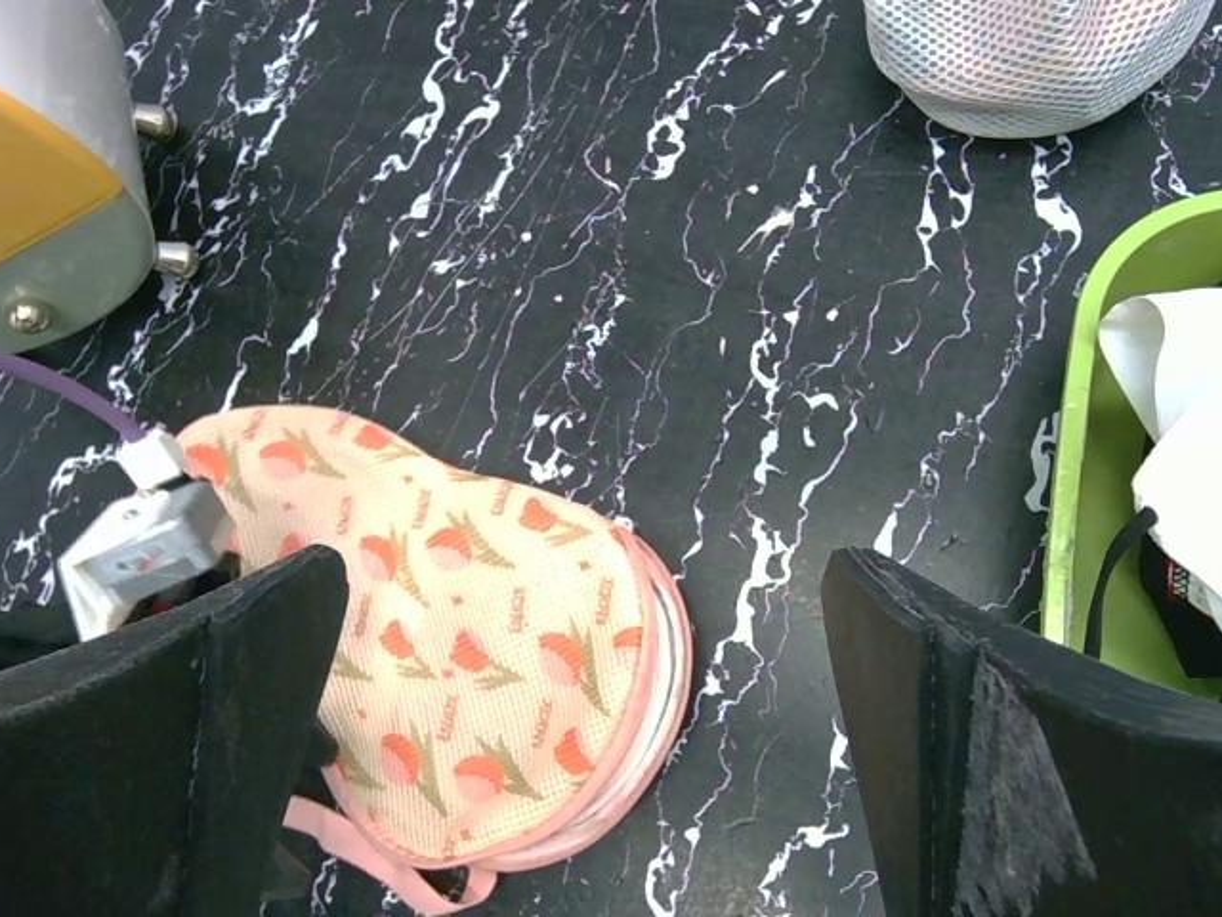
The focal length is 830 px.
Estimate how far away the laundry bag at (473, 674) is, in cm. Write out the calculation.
True size: about 21.7 cm
Endpoints: (411, 446), (526, 868)
Size in pixels = sqrt((526 - 411)^2 + (868 - 446)^2) = 437 px
Distance from the camera = focal length * true size / size in pixels = 830 * 21.7 / 437 = 41.2 cm
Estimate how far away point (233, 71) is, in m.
0.60
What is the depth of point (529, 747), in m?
0.38
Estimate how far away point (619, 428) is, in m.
0.45
